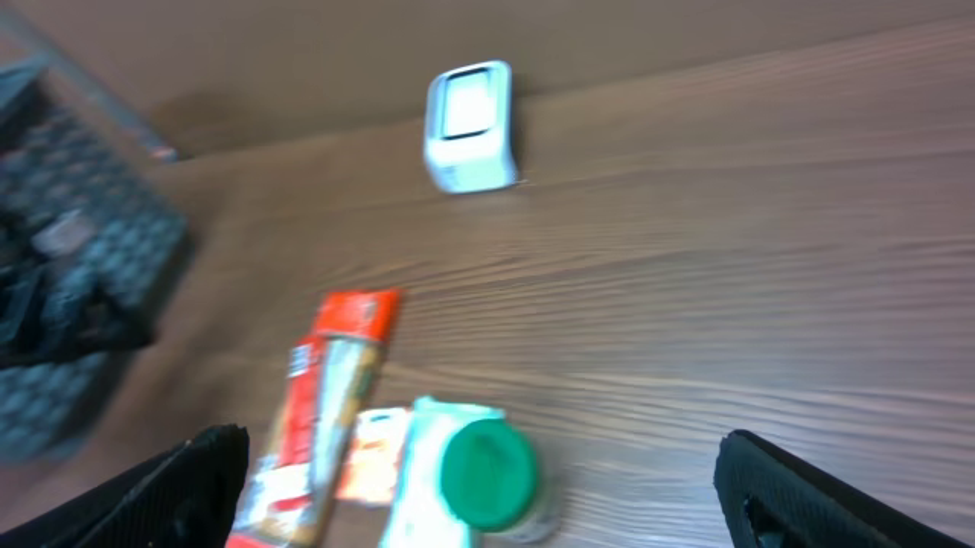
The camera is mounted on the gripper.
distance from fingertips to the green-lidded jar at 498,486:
23 cm.
